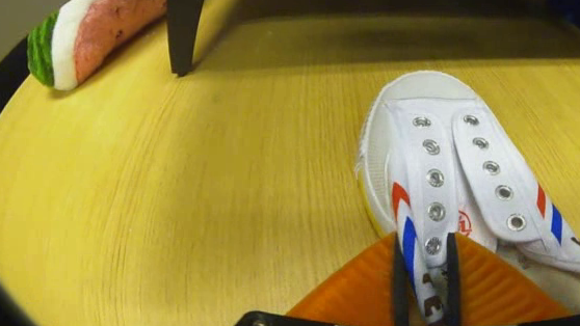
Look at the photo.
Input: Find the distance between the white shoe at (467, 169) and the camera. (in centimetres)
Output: Close to 14 cm.
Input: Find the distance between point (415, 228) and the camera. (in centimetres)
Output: Close to 13 cm.
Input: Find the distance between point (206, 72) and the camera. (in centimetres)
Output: Close to 29 cm.
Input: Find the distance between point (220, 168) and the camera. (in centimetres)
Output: Close to 22 cm.
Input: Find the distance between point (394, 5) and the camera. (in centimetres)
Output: Close to 34 cm.
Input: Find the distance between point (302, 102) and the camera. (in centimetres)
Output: Close to 25 cm.
